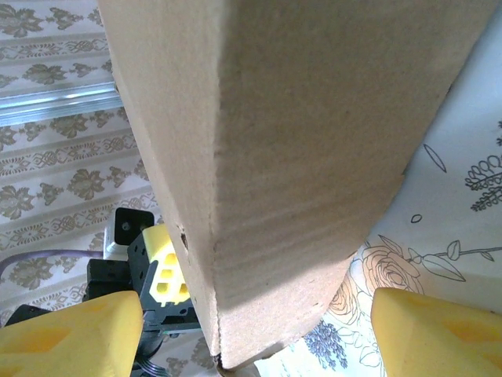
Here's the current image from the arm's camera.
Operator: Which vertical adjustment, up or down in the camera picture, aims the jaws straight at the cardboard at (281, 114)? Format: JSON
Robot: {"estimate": "up"}
